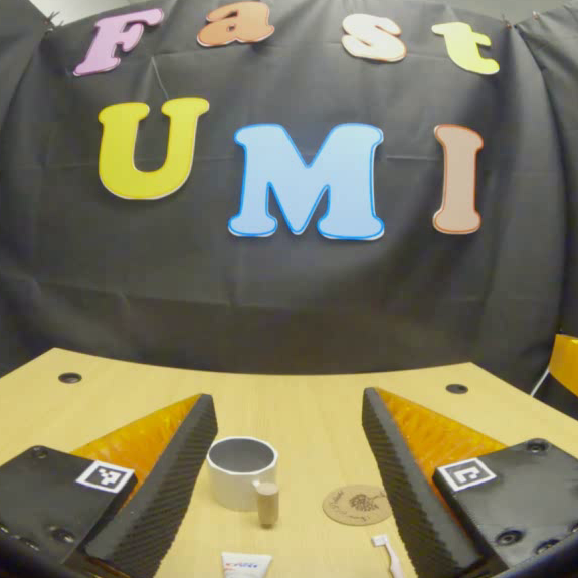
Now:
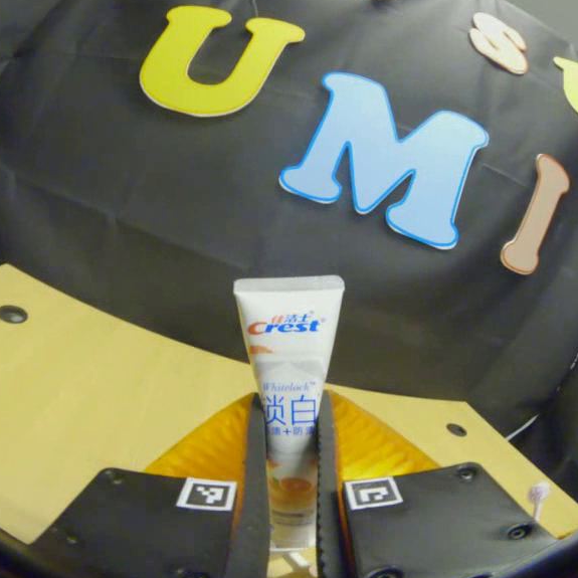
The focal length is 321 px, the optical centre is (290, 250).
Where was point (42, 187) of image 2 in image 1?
[61, 282]
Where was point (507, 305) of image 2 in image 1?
[467, 263]
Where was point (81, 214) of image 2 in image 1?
[97, 294]
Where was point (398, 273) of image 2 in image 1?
[351, 271]
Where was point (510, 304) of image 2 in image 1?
[470, 262]
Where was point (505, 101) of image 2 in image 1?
[392, 90]
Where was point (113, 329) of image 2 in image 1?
[142, 371]
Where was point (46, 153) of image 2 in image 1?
[54, 256]
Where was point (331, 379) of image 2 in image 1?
[333, 374]
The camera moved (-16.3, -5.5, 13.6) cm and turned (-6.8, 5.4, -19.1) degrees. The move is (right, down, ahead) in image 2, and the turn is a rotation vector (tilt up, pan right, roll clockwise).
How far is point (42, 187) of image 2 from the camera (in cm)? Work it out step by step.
Same point in image 1: (61, 282)
Lens distortion: too large to triangulate
Depth: about 56.4 cm
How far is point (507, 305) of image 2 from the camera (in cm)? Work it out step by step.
Same point in image 1: (467, 263)
Lens distortion: too large to triangulate
Depth: about 66.1 cm
